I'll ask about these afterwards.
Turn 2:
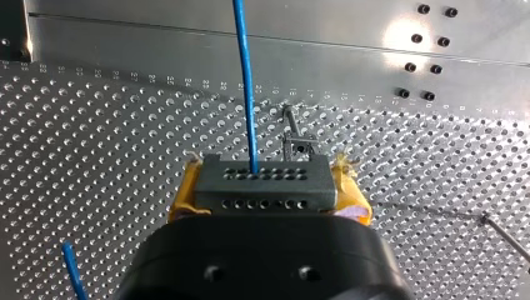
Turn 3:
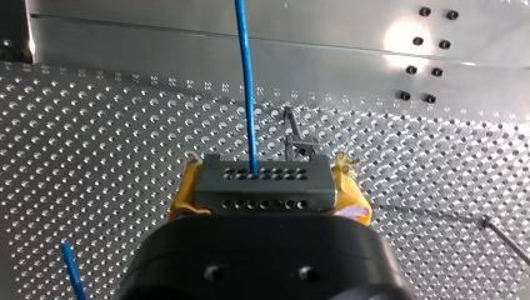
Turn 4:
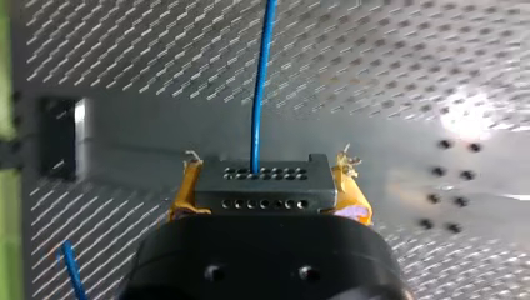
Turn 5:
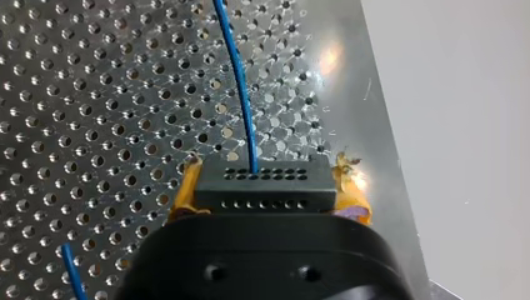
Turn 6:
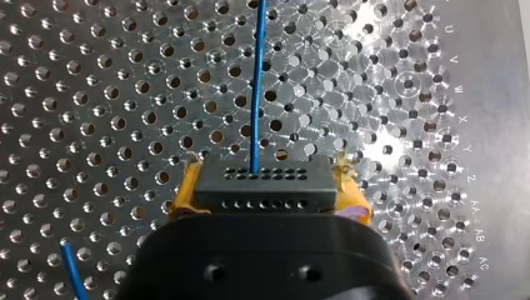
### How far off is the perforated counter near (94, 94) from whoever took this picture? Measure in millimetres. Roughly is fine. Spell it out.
Two hundred forty-one millimetres

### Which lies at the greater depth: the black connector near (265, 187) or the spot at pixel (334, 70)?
The spot at pixel (334, 70)

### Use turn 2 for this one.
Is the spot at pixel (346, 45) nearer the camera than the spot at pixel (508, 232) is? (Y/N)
Y

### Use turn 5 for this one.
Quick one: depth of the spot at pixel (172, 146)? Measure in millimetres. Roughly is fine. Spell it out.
Two hundred ninety millimetres

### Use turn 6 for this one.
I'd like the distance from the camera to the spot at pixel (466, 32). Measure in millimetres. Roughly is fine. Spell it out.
Two hundred forty-five millimetres

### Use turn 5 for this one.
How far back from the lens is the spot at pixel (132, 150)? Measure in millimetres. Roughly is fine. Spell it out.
Two hundred eighty-seven millimetres

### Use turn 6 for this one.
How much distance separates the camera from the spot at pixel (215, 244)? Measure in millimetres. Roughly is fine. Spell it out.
Seventy-seven millimetres

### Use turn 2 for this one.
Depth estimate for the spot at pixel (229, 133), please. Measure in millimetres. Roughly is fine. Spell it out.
Four hundred ninety-two millimetres

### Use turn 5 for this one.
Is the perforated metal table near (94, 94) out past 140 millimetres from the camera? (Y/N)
Y

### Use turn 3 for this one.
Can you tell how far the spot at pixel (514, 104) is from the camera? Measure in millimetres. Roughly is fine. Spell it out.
Four hundred seventy-five millimetres

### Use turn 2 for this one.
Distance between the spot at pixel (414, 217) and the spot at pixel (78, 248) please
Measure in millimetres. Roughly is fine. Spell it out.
Four hundred eighty-nine millimetres

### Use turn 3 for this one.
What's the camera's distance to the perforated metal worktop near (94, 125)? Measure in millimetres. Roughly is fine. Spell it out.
Four hundred seventy-six millimetres

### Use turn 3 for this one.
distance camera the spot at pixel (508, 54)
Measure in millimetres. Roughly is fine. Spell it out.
Four hundred forty-eight millimetres

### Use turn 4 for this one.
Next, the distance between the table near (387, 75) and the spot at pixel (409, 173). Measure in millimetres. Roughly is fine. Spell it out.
One hundred eight millimetres

